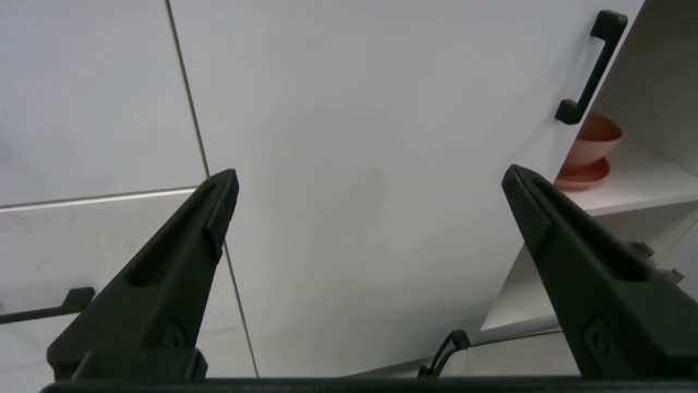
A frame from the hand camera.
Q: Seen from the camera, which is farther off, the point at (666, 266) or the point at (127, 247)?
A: the point at (666, 266)
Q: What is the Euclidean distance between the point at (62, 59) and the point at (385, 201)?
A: approximately 28.0 centimeters
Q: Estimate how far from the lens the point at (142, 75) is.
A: approximately 24.9 centimeters
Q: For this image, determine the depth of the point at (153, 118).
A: approximately 26.8 centimeters
